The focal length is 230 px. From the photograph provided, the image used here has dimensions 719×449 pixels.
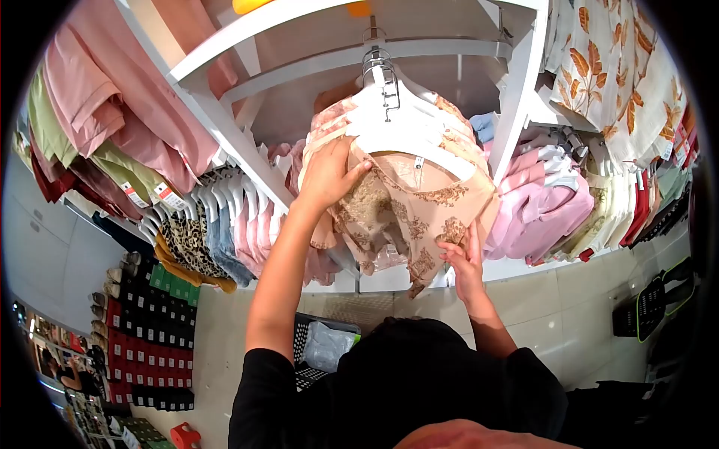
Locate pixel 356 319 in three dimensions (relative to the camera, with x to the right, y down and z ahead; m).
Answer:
(0.002, 0.635, 1.374)

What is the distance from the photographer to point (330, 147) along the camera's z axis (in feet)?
1.261

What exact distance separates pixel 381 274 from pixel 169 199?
119.4 centimetres

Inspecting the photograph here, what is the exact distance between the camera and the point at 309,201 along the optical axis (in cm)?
36.4

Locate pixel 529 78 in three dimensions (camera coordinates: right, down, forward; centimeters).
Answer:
(26.3, -21.6, 22.6)

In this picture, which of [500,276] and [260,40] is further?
[500,276]

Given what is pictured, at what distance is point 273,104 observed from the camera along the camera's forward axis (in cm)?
62.9

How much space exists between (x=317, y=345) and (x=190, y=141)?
1288 millimetres

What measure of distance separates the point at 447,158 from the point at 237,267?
30.81 inches

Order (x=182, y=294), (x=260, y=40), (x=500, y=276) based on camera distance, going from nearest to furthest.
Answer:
(x=260, y=40), (x=500, y=276), (x=182, y=294)

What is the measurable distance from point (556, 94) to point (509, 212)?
1.122 feet

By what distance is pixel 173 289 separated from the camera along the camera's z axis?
1411 mm

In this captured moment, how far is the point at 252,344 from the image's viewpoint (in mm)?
278

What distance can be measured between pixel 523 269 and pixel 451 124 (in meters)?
1.223

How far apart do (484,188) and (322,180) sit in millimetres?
285

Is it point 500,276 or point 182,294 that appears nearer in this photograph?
point 500,276

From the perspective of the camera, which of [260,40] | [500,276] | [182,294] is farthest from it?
[182,294]

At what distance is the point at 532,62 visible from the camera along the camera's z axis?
198mm

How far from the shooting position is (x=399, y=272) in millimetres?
1359

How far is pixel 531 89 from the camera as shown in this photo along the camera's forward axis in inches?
9.48

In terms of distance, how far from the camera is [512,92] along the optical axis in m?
0.285

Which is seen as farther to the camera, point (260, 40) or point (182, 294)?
point (182, 294)

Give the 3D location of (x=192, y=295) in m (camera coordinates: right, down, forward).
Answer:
(-1.474, 0.677, 1.612)
